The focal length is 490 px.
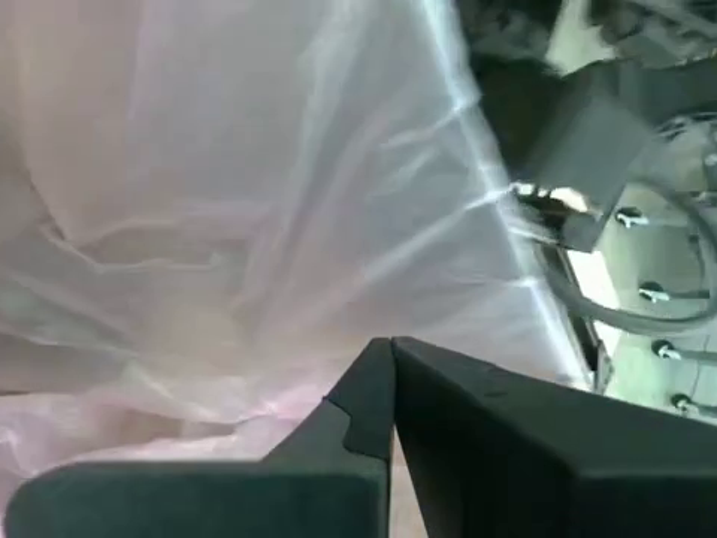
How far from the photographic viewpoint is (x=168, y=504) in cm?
3.5

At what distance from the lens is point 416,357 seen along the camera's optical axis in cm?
8.8

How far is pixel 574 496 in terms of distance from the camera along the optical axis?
1.33 inches

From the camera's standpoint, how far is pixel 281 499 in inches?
1.37

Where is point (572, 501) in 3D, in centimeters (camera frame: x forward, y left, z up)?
(3.4, -1.5, -1.6)

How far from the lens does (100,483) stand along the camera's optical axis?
0.035 meters

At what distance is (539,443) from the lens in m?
0.049

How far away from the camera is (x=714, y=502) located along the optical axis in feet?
0.115

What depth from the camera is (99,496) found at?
0.115ft

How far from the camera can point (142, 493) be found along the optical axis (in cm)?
3.5
